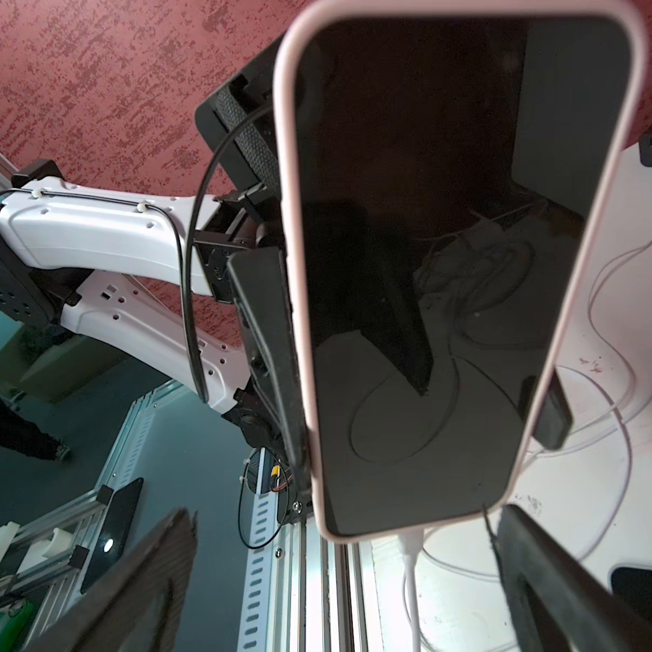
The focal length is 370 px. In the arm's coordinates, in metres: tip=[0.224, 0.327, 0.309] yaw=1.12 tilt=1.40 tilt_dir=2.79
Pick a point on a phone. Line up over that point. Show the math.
Phone: at (452, 134)
Where the gripper would land: below the image
Error right in the image ~ 0.060 m
Error up in the image ~ 0.039 m
Image right, in the arm's axes = (cos(yaw), sin(yaw)) = (cos(1.12), sin(1.12)) = (0.436, 0.900)
Image up, in the arm's axes = (-sin(yaw), cos(yaw)) = (-0.900, 0.436)
Move = error right * image right + error up * image up = 0.060 * (0.436, 0.900) + 0.039 * (-0.900, 0.436) = (-0.009, 0.071) m
Target = tip + move = (0.224, 0.327) + (-0.009, 0.071) = (0.215, 0.398) m
Length of the move = sqrt((-0.009)**2 + 0.071**2) = 0.072 m
Lined up before the move (within 0.02 m)? 0.072 >= 0.02, so no
